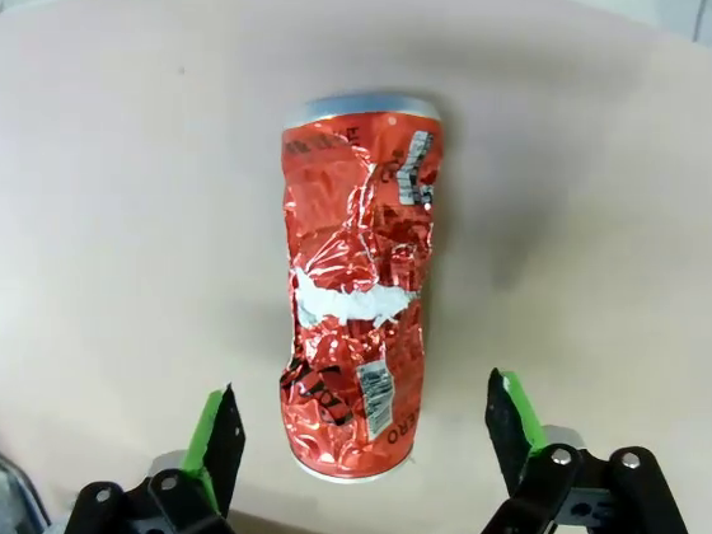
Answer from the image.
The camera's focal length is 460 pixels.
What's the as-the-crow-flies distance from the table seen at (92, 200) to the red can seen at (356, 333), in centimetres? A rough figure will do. Roughly 15 centimetres
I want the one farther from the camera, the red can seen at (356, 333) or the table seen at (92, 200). The table
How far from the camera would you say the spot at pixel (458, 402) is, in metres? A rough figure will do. Roughly 0.18 metres
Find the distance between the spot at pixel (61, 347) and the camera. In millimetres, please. Roughly 227 millimetres
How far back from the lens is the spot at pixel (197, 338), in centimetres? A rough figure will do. Roughly 20 centimetres
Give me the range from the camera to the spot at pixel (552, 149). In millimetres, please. Roughly 150 millimetres
